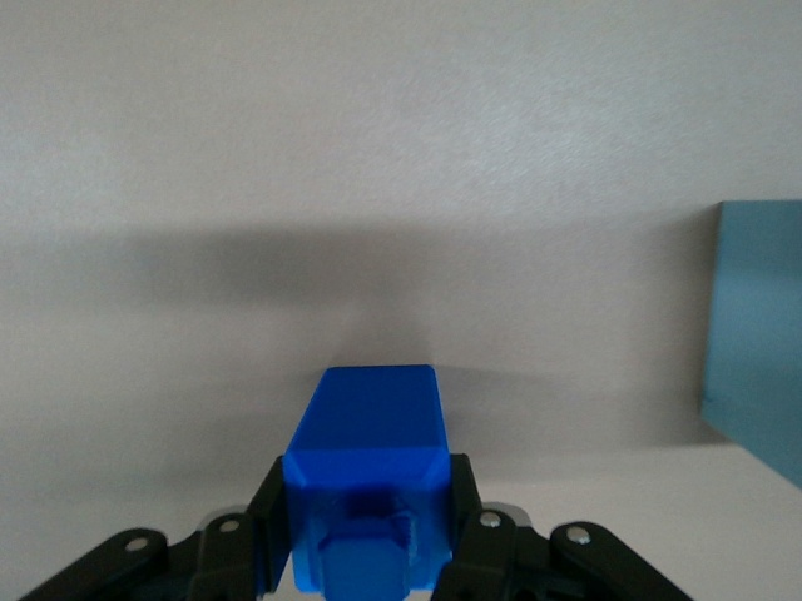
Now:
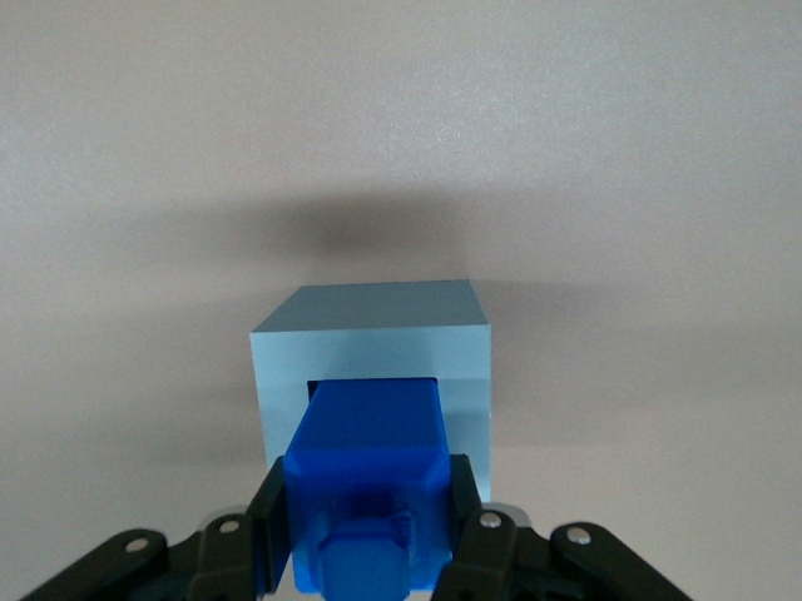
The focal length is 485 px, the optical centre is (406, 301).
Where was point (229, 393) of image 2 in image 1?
[589, 357]
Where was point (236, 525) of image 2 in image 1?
on the gripper
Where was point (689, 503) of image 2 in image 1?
out of view
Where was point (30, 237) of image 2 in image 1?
[346, 119]
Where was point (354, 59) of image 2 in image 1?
out of view
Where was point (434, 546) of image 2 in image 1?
moved
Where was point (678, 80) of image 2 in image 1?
out of view
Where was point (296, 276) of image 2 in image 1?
[714, 190]
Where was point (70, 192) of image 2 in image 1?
[418, 54]
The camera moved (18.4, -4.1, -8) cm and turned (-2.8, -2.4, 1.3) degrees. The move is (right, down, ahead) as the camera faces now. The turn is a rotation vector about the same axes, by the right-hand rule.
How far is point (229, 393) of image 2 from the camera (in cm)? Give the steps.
Match in image 1: (589, 357)
Lens distortion: small
With the camera's turn undone = (589, 357) rotated by (2.8, 2.4, -1.3) degrees = (613, 329)
Disparity in x = 613 - 229 = 384 px
Pixels from centre = 613 - 406 = 207 px
Depth = (focal length · move right - pixels from centre · move ahead) / disparity = (485 · 18.4 - 207 · (-8)) / 384 = (8924 - (-1656)) / 384 = 10580 / 384 = 27.6 cm
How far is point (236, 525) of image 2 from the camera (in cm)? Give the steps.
Match in image 1: it moves with the camera, so can't triangulate
Depth by eye ≈ 10.7 cm
